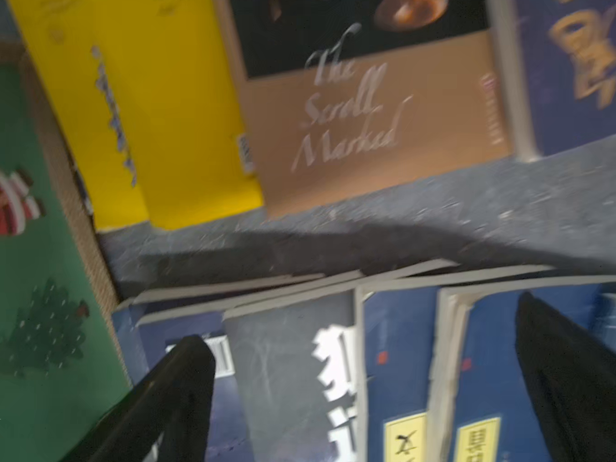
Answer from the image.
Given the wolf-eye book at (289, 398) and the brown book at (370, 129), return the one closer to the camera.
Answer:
The brown book.
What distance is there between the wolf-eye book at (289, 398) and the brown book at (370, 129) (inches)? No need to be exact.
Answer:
6 inches.
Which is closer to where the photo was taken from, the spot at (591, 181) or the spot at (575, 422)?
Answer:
The spot at (575, 422).
